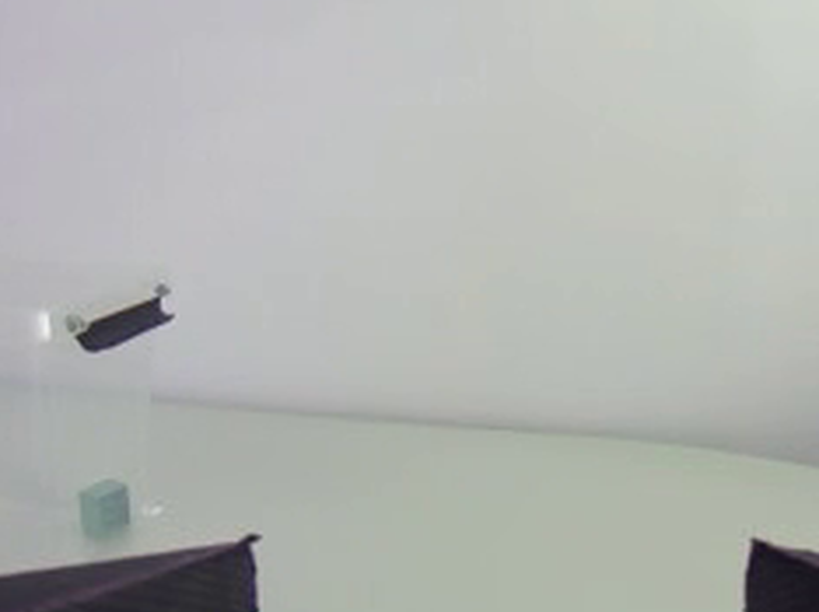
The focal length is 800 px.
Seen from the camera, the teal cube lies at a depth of 466 mm.
